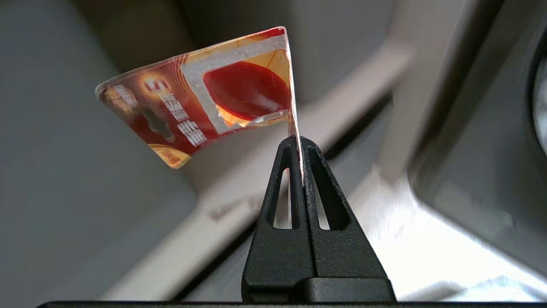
Pick the nearer of pixel (361, 29) and pixel (466, 128). Pixel (361, 29).
Pick the nearer of pixel (164, 229) and pixel (252, 114). Pixel (252, 114).
Pick the nearer of pixel (448, 36) and pixel (166, 231). Pixel (166, 231).
Checking: how far is pixel (164, 240) from my camera right now? Roughly is fine. ~360 mm.
How far is it from pixel (361, 29) over to pixel (164, 229)? Roughly is fine. ~420 mm.
Measure the straight-line distance from pixel (164, 240) to pixel (252, 114). Roughly is fine. ~270 mm.
